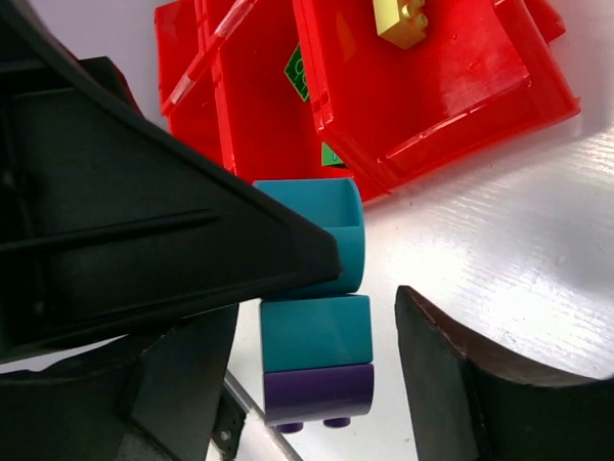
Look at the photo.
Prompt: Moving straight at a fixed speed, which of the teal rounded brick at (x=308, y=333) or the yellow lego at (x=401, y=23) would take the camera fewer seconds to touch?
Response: the teal rounded brick

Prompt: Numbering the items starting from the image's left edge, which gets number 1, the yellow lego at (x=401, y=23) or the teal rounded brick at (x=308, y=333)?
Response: the teal rounded brick

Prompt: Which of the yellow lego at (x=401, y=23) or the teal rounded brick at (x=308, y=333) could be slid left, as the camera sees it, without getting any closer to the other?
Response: the teal rounded brick

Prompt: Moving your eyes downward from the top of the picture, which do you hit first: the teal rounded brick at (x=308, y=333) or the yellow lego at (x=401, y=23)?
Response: the yellow lego

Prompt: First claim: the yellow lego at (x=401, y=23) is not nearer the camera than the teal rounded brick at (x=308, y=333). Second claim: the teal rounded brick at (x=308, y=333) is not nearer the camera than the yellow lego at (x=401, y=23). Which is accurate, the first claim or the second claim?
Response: the first claim

